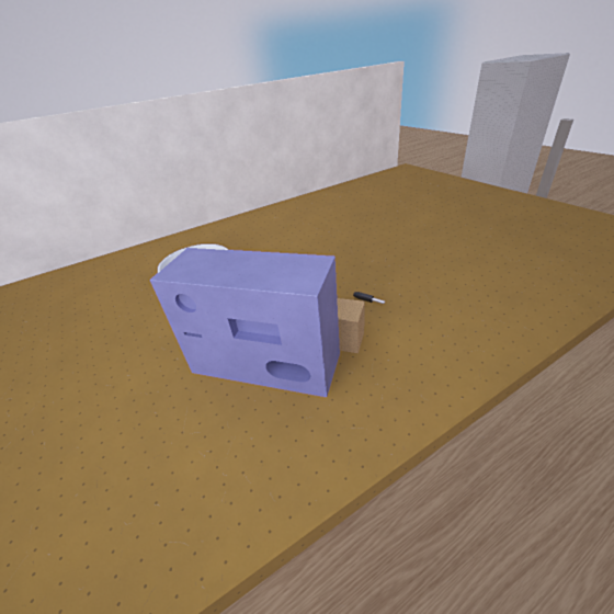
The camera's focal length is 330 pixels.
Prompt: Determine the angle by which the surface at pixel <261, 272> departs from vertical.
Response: 90°

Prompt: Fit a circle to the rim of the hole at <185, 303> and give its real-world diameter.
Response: 2.3 centimeters

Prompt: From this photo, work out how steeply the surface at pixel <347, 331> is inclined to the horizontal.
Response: 90°

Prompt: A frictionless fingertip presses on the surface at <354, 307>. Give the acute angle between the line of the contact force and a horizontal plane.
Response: 89°

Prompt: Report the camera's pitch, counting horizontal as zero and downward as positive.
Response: 37°

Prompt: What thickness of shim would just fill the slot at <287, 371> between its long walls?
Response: 2.7 centimeters

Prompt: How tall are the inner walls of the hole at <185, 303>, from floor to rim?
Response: 0.6 centimeters

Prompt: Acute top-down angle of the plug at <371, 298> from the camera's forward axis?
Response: 52°

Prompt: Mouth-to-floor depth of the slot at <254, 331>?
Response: 1.1 centimeters

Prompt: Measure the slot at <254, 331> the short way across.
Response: 2.6 centimeters

